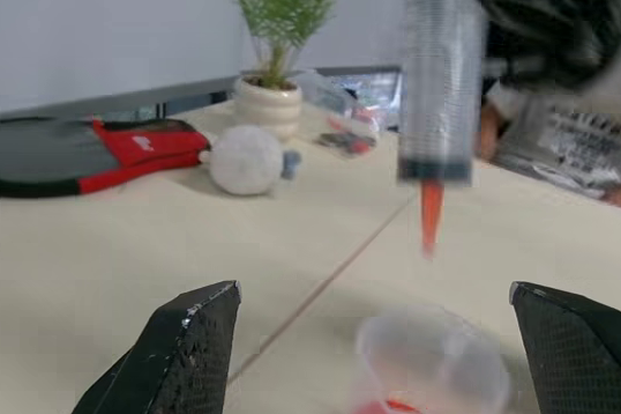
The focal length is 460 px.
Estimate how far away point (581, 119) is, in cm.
106.0
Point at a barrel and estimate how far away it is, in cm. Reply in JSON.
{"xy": [436, 78], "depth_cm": 19.5}
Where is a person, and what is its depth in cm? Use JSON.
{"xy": [588, 123], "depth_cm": 105.8}
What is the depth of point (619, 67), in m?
0.234
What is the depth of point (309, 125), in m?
0.687
